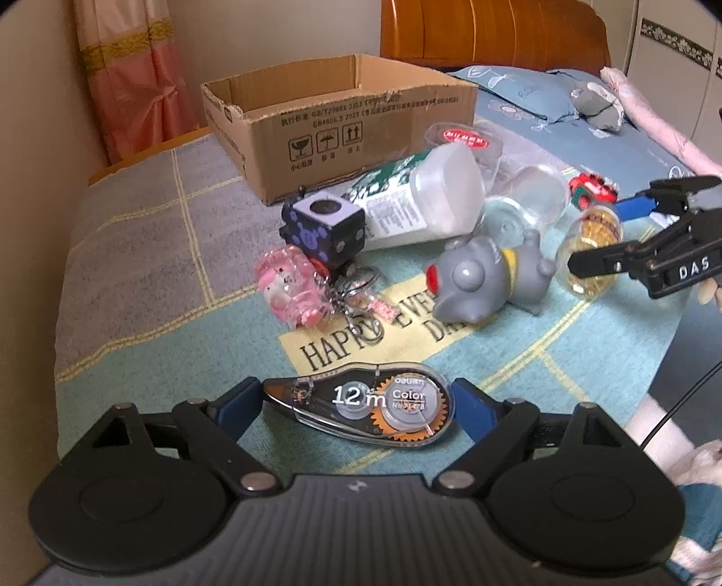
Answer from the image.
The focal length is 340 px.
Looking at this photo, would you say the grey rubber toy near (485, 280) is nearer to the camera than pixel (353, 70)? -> yes
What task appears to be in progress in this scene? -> A robotic gripper appears to be picking up one of the small items spread over the cloth-covered surface.
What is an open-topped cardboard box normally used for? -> It is normally used for storing or transporting goods.
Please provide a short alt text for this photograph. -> A robot's gripper holds a small item above a cloth-covered surface scattered with toys, containers and a cardboard box.
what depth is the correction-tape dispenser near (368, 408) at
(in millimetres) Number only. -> 126
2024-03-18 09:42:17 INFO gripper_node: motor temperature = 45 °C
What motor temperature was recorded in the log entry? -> 45 °C
